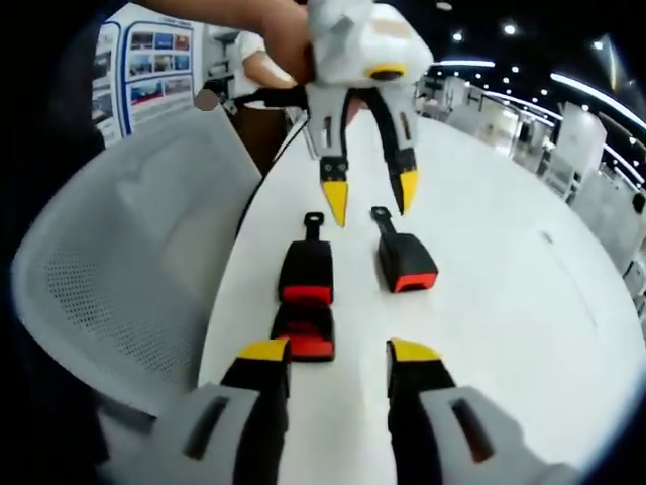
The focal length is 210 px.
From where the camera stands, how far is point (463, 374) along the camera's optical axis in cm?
14.0

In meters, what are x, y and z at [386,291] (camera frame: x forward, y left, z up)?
(0.213, -0.058, -0.046)

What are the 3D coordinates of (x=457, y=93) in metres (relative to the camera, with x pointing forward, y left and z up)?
(3.210, -2.885, 3.473)

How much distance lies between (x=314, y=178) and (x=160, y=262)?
317mm

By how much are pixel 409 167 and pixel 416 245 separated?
8.7 cm

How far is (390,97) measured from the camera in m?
0.15

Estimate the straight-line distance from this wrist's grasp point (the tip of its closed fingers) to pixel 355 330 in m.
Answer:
0.06

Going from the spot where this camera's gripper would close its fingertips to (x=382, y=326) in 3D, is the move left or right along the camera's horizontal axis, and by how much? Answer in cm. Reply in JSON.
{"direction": "right", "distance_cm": 4.4}

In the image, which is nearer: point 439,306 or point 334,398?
point 334,398

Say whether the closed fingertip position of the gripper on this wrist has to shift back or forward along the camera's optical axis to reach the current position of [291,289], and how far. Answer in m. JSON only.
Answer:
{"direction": "forward", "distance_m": 0.055}

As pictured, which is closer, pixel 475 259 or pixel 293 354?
pixel 293 354

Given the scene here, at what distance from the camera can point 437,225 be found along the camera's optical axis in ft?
0.98

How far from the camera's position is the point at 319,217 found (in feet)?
0.99

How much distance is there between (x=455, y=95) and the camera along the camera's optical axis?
326.2cm

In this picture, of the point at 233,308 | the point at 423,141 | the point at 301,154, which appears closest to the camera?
the point at 233,308

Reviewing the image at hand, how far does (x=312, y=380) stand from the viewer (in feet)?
0.48

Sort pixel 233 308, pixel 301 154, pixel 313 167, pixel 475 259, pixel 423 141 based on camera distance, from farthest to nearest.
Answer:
pixel 423 141 → pixel 301 154 → pixel 313 167 → pixel 475 259 → pixel 233 308

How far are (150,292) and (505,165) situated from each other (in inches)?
46.76

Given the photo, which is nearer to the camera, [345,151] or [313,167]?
[345,151]

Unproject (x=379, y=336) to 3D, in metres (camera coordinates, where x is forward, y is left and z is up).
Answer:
(0.176, -0.044, -0.080)

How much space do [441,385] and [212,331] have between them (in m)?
0.19

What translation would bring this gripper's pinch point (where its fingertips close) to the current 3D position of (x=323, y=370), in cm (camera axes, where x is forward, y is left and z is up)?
(2.8, 0.9, -3.9)

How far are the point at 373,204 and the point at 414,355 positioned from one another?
0.28m

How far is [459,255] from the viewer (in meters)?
0.25

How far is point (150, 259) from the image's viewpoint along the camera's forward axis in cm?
15.3

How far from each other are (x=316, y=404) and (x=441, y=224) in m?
0.30

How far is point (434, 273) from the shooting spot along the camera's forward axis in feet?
0.64
